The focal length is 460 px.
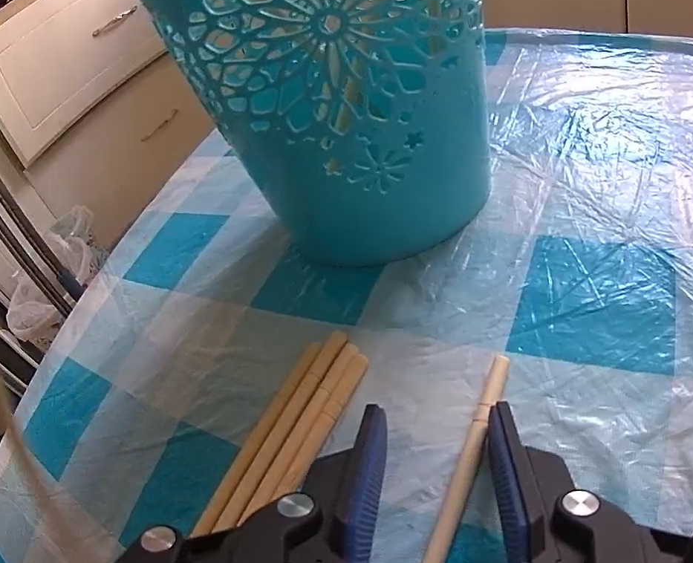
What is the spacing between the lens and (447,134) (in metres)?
0.149

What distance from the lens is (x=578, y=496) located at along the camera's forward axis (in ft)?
0.226

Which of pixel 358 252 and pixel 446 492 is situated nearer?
pixel 446 492

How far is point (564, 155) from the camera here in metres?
0.192

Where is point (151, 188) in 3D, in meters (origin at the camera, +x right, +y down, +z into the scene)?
(-0.554, -0.261, 1.184)

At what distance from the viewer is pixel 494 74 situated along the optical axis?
0.267 meters

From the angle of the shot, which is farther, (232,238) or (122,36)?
(122,36)

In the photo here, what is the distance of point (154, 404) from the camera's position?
17.6cm

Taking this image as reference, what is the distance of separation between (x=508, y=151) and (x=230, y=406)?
16.9 cm

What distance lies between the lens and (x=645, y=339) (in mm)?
119

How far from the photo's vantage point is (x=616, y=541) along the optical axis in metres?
0.056

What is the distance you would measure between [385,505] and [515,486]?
50 mm

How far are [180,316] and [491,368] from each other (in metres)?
0.145

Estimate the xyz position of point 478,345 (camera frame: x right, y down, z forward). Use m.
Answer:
(0.042, 0.021, 0.142)

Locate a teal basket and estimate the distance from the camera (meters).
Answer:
(321, 56), 0.119 meters

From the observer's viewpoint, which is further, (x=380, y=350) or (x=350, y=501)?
(x=380, y=350)

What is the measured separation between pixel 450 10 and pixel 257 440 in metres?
0.150

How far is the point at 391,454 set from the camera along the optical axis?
0.127 meters
